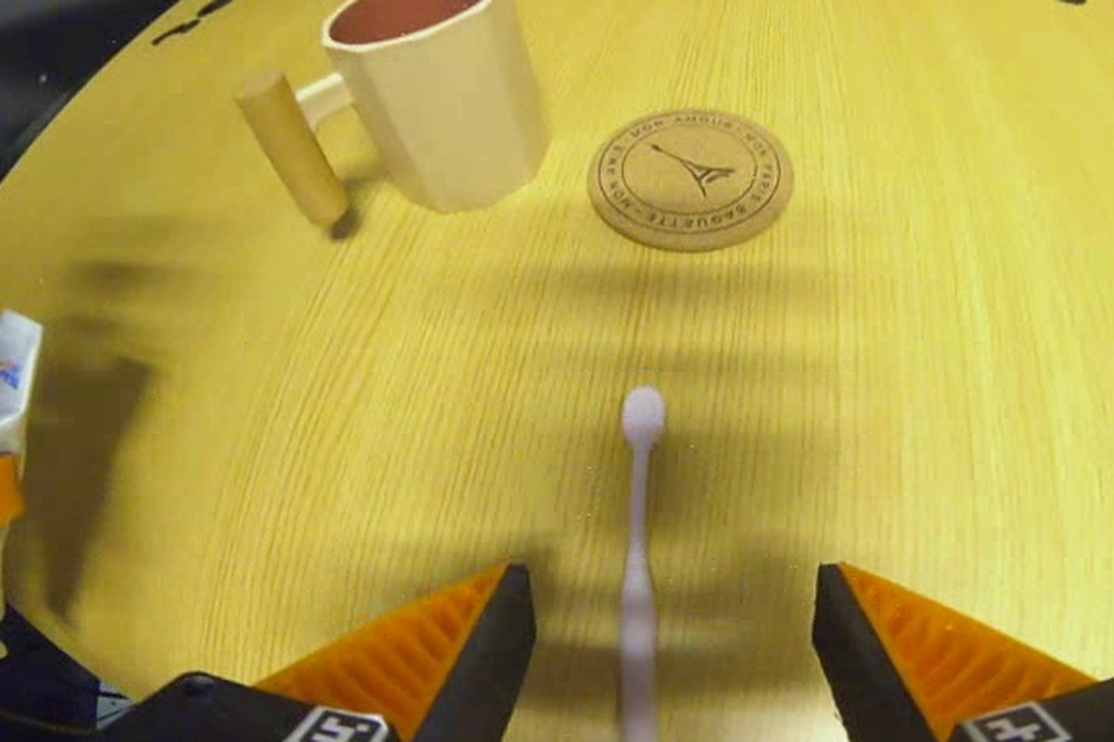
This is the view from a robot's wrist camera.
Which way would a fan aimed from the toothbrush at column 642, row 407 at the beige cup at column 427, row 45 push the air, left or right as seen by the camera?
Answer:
Left.
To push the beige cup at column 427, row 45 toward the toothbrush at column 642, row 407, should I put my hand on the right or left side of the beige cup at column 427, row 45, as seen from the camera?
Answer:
Left.
